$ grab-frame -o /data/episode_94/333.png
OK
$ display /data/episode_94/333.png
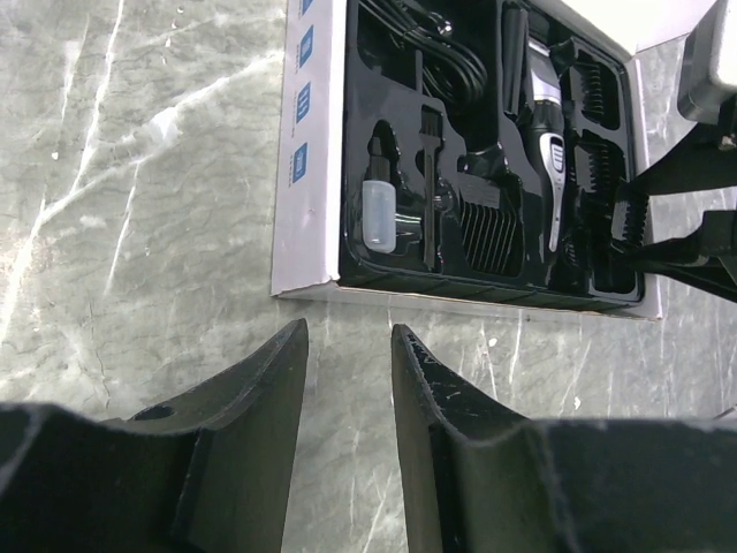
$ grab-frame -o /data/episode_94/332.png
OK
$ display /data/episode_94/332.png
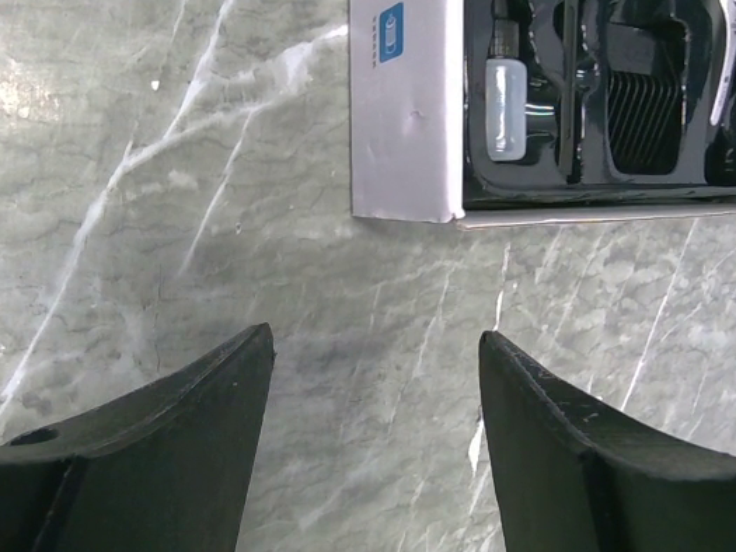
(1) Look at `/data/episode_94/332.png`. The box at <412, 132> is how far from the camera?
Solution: 165 mm
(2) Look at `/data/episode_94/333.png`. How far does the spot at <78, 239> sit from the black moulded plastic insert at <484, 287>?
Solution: 180 mm
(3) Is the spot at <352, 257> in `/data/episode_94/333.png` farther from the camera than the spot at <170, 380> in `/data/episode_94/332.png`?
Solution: yes
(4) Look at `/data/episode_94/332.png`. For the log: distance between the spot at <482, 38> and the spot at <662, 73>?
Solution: 103 mm
